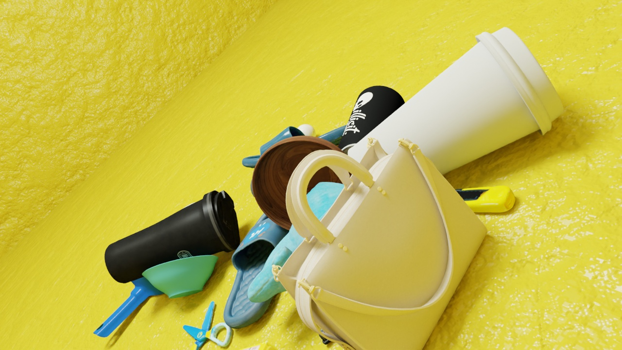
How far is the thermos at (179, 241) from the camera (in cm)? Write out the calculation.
Edges: (104, 256), (237, 216)
Physical size across the line of sight ~ 23.5 cm
Size in pixels = sqrt((237 - 104)**2 + (256 - 216)**2) = 139 px
Focal length ~ 450 px
Depth = focal length * physical size / size in pixels = 450 * 23.5 / 139 = 76.1 cm
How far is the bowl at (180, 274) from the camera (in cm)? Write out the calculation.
Edges: (143, 276), (217, 257)
Physical size across the line of sight ~ 12.5 cm
Size in pixels = sqrt((217 - 143)**2 + (276 - 257)**2) = 76 px
Depth = focal length * physical size / size in pixels = 450 * 12.5 / 76 = 74.0 cm
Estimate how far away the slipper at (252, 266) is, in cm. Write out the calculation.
Edges: (266, 215), (239, 328)
Physical size across the line of sight ~ 16.8 cm
Size in pixels = sqrt((266 - 239)**2 + (328 - 215)**2) = 116 px
Depth = focal length * physical size / size in pixels = 450 * 16.8 / 116 = 65.2 cm
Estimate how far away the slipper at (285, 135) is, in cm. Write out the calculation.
Edges: (242, 160), (343, 132)
Physical size across the line of sight ~ 18.6 cm
Size in pixels = sqrt((343 - 242)**2 + (160 - 132)**2) = 105 px
Depth = focal length * physical size / size in pixels = 450 * 18.6 / 105 = 79.7 cm
